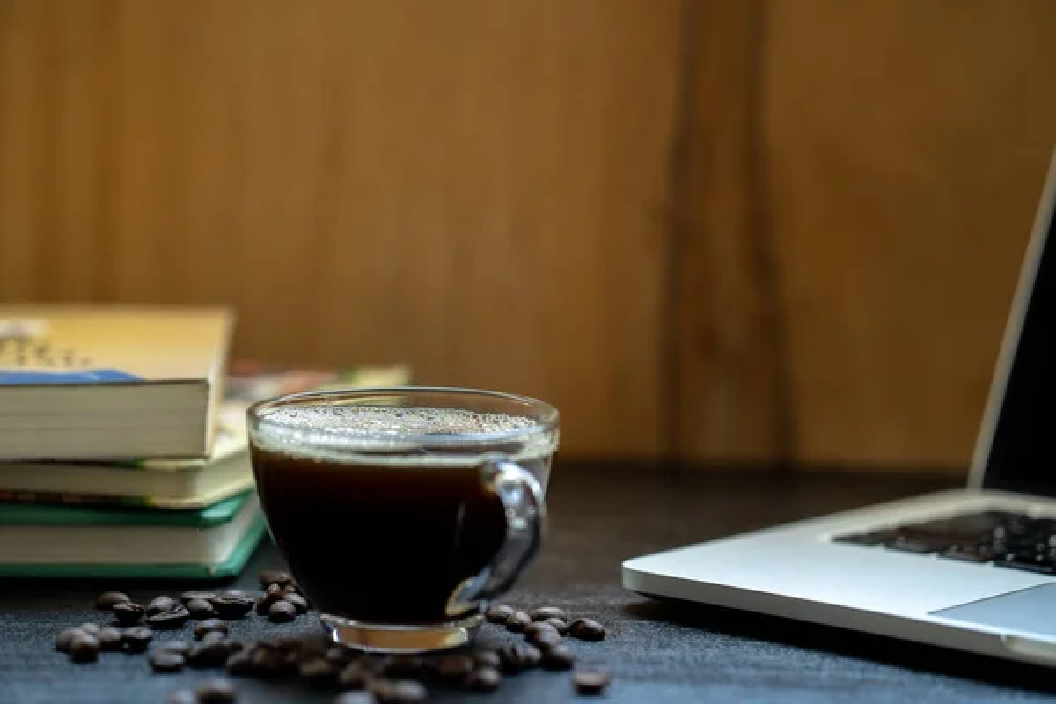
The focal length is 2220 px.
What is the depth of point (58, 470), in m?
0.726
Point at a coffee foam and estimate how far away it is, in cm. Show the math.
Pixel: (398, 433)
Edge pixels: (254, 433), (553, 437)
Size in the image = sqrt((553 - 254)**2 + (437 - 433)**2) = 299 px
Actual size ~ 8.7 cm
Depth = focal length * actual size / size in the image = 2220 * 8.7 / 299 = 64.6 cm
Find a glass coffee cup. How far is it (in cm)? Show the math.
Pixel: (403, 504)
Edge pixels: (259, 493), (544, 511)
Size in the image = sqrt((544 - 259)**2 + (511 - 493)**2) = 286 px
Actual size ~ 8.1 cm
Depth = focal length * actual size / size in the image = 2220 * 8.1 / 286 = 62.9 cm
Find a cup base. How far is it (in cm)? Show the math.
Pixel: (402, 634)
Edge pixels: (328, 632), (476, 636)
Size in the image = sqrt((476 - 328)**2 + (636 - 632)**2) = 148 px
Actual size ~ 4.3 cm
Depth = focal length * actual size / size in the image = 2220 * 4.3 / 148 = 64.5 cm
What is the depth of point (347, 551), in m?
0.629
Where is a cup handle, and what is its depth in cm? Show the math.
Pixel: (518, 523)
Edge pixels: (504, 592), (518, 465)
Size in the image = sqrt((518 - 504)**2 + (592 - 465)**2) = 128 px
Actual size ~ 3.6 cm
Depth = focal length * actual size / size in the image = 2220 * 3.6 / 128 = 62.4 cm
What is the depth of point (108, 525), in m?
0.729
